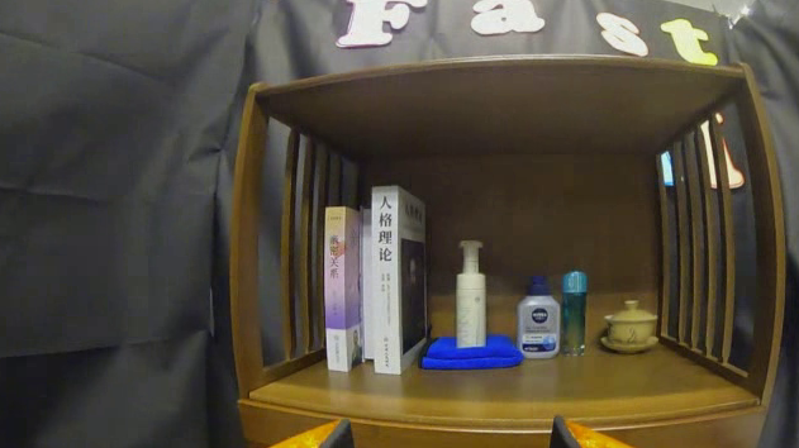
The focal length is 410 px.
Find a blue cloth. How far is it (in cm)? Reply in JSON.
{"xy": [499, 354], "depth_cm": 54.1}
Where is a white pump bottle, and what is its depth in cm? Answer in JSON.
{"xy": [471, 281], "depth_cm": 60.3}
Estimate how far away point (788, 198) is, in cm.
94.1
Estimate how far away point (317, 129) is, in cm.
54.0
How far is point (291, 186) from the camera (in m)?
0.49
